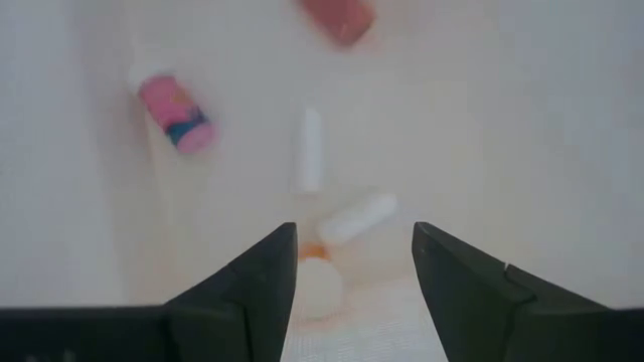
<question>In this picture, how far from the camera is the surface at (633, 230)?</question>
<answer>31.9 cm</answer>
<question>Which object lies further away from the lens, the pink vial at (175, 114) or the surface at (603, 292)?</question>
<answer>the surface at (603, 292)</answer>
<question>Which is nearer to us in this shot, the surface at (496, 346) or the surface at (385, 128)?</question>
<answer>the surface at (496, 346)</answer>
